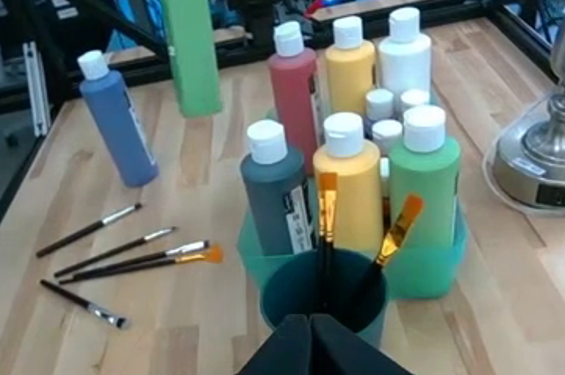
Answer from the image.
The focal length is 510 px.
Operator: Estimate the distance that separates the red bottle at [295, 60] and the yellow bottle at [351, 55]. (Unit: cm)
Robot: around 5.5 cm
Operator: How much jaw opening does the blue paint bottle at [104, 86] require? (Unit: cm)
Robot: around 4.8 cm
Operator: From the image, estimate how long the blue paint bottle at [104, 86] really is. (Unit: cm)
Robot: around 16.3 cm
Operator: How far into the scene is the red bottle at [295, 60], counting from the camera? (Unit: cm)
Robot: around 50.0 cm
